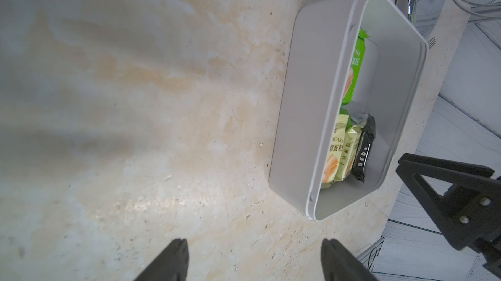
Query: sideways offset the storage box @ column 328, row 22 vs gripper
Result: 0.061 meters right.
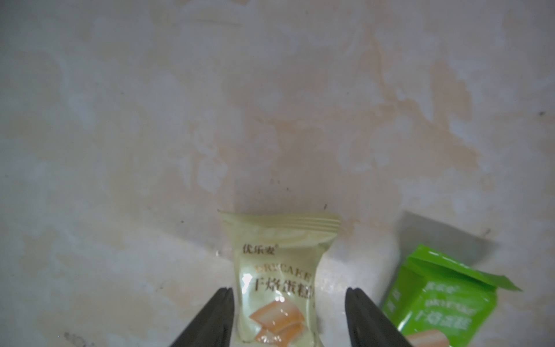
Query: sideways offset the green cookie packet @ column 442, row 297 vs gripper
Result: 0.080 meters right.
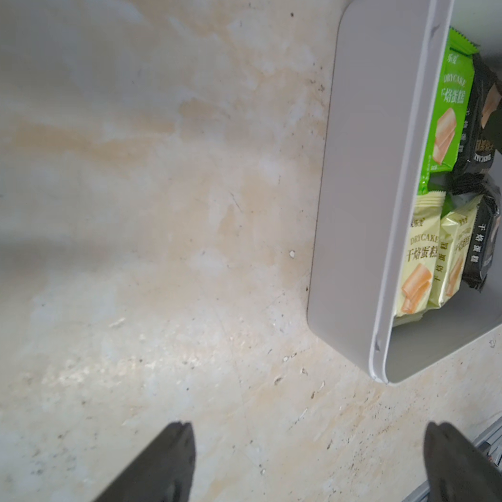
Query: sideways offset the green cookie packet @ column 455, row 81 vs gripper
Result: 0.095 meters right.
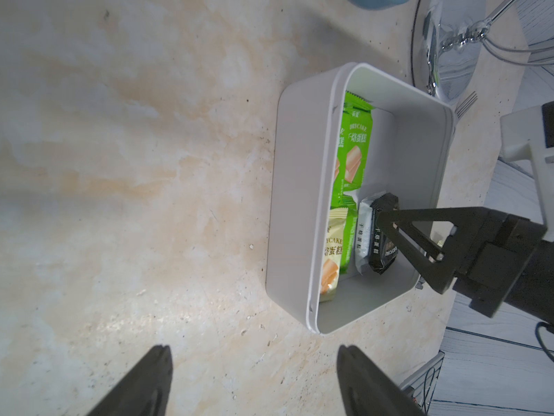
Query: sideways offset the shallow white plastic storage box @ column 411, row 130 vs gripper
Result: 0.176 meters right.
